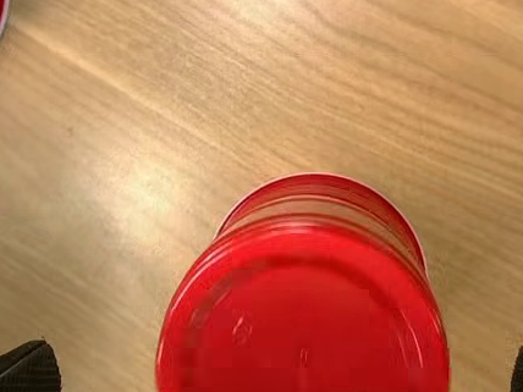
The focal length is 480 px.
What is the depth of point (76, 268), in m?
0.221
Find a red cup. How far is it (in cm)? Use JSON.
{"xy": [303, 363], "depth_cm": 9.7}
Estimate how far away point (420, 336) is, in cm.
9.4
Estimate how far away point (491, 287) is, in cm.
20.2
